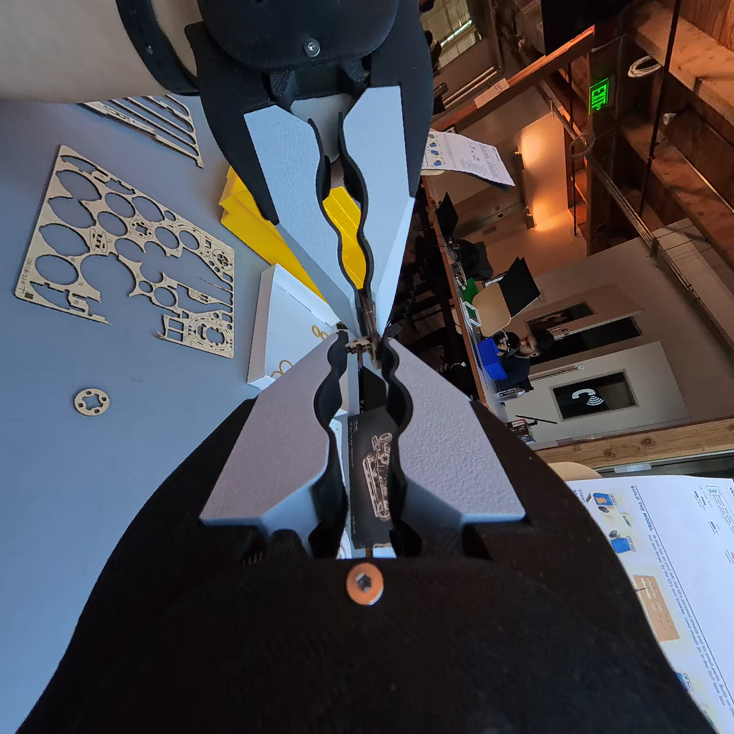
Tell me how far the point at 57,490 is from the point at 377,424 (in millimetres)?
368

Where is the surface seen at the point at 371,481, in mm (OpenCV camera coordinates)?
(7, 173, 474)

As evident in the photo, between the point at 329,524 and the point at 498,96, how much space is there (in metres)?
5.807

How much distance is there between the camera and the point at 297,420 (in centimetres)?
8.8

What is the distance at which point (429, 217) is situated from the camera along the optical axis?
8.275 ft

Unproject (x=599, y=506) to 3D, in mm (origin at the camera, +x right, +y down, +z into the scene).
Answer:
(311, 187, 419)

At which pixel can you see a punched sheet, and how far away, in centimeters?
(129, 249), 31.4 centimeters

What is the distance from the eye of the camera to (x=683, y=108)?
3610 millimetres

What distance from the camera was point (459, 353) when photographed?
77.97 inches

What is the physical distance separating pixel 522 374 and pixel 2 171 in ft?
8.535

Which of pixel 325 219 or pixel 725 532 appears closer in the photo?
pixel 325 219

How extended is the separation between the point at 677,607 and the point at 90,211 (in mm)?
741

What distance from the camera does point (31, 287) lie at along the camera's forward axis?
239 mm

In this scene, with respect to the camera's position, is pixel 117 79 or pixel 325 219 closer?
pixel 325 219

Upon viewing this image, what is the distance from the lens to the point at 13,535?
0.646 feet

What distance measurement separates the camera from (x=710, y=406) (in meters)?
3.415

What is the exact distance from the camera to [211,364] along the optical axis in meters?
0.353

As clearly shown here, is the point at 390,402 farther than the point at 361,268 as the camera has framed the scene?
No
